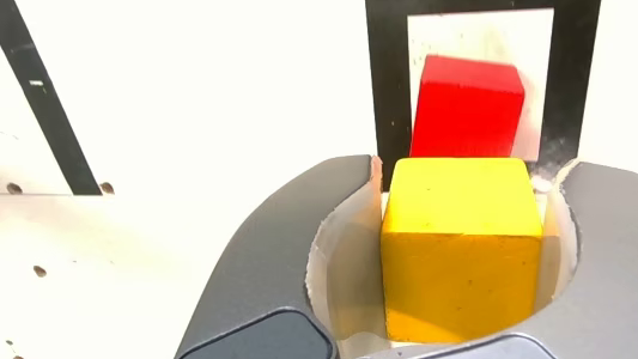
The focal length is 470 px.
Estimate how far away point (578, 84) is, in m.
0.21
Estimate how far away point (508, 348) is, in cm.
6.0
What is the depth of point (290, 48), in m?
0.22
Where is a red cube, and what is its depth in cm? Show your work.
Position in the image: (469, 98)
Opposite edges: (418, 105), (519, 117)
Size in pixels = sqrt((519 - 418)^2 + (117 - 105)^2) = 102 px
Physical size ≈ 3.9 cm
Depth = focal length * physical size / size in pixels = 470 * 3.9 / 102 = 18.0 cm
